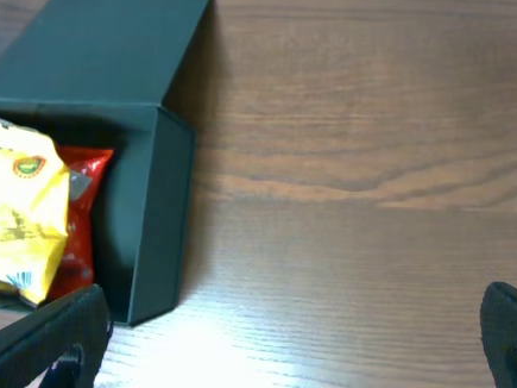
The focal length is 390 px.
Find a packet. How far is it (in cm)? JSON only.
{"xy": [21, 210], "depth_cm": 33.5}
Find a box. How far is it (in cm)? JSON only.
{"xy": [76, 82], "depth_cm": 34.8}
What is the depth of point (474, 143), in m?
0.36
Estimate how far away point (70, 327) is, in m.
0.08
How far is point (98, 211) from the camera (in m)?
0.40
